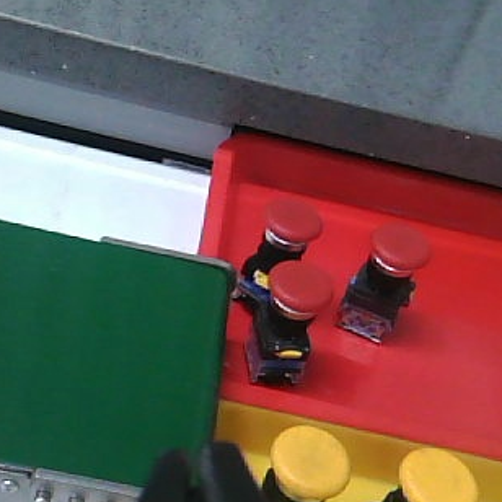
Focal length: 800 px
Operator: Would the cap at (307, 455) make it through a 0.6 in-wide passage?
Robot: no
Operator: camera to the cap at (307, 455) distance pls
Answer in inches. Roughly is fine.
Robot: 15 in
